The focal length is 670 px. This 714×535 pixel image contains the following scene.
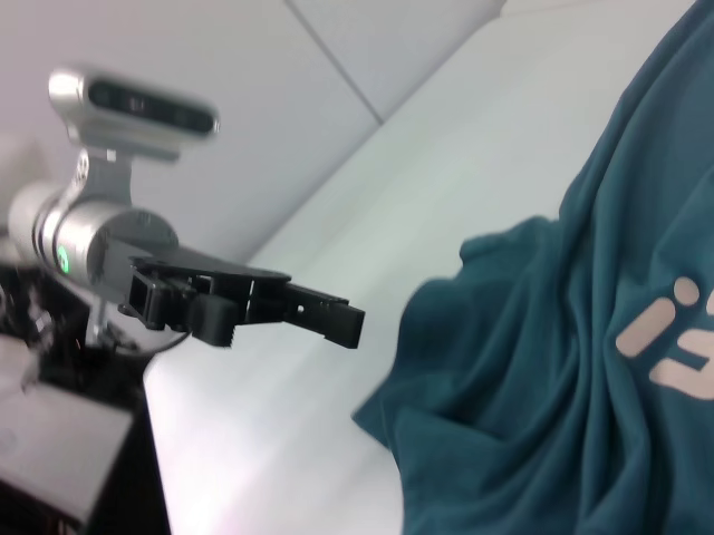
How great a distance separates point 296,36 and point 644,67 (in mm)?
449

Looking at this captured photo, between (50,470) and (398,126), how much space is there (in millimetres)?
1576

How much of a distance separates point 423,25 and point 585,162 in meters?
0.45

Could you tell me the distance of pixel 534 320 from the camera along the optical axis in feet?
1.25

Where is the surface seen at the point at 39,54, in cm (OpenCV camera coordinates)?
(-34.5, -23.2, 72.7)

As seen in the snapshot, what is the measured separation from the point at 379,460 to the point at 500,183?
247mm

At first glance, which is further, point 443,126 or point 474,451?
point 443,126

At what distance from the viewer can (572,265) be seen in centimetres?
38.7

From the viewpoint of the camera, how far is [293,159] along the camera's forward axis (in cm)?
84.3

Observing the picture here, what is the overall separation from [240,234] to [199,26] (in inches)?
9.70

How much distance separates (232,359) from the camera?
2.272ft

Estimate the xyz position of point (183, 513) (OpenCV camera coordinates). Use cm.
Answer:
(-14.3, 19.3, 54.1)

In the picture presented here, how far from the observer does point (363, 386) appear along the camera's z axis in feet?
1.58

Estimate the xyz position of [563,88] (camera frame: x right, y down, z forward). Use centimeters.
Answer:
(17.0, -15.5, 57.6)

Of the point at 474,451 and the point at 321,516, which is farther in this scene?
the point at 321,516

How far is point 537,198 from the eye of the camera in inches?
19.09

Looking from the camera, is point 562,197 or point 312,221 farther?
point 312,221

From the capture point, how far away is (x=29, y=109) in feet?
2.42

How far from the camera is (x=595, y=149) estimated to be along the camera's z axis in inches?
17.23

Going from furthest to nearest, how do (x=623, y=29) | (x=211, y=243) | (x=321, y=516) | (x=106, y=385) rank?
(x=106, y=385), (x=211, y=243), (x=623, y=29), (x=321, y=516)

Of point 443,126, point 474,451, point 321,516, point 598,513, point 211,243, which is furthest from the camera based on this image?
point 211,243

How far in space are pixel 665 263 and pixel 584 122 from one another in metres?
0.20

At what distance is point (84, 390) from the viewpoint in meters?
1.85
